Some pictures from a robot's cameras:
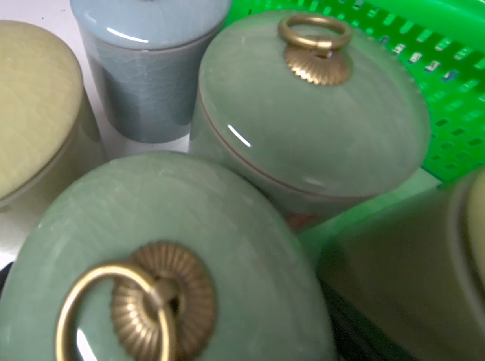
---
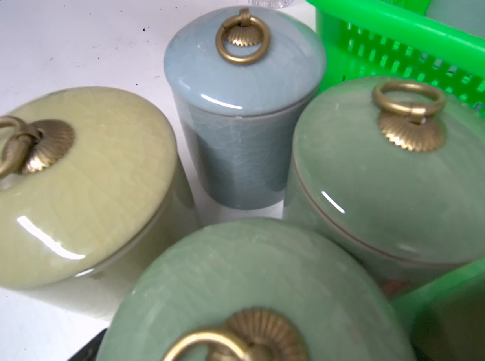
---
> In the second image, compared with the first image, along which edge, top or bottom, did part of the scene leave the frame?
Bottom
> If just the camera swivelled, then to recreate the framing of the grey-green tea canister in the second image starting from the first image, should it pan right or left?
Left
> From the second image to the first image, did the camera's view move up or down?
Down
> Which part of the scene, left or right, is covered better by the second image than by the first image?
Left
